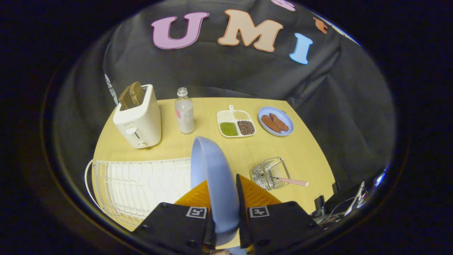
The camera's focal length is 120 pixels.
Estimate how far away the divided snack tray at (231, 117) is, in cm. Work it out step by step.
Physical span ≈ 16.1 cm
Opposite edges: (217, 123), (251, 119)
Span in pixels = √((251 − 217)² + (123 − 119)²) = 34 px
Depth = focal length × physical span ÷ span in pixels = 120 × 16.1 ÷ 34 = 56.8 cm
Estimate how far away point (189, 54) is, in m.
0.490
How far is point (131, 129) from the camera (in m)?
0.263
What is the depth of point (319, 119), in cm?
82.8
